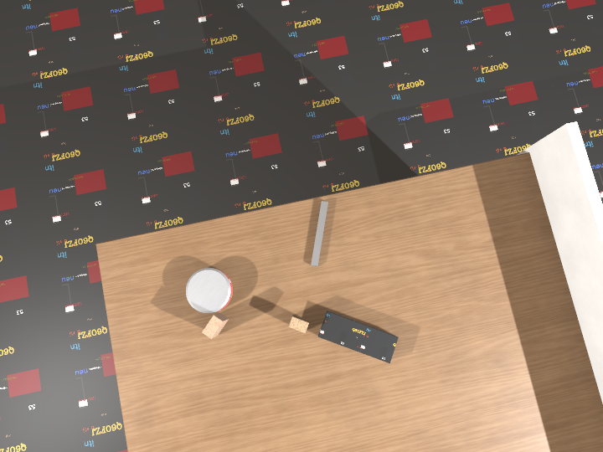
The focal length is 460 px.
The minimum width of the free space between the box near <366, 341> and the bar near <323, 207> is 3.4 inches.
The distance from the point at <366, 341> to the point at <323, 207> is 10.6 inches.
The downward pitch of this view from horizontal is 82°.
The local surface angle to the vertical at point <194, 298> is 89°.
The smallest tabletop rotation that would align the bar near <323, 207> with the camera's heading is 9°.
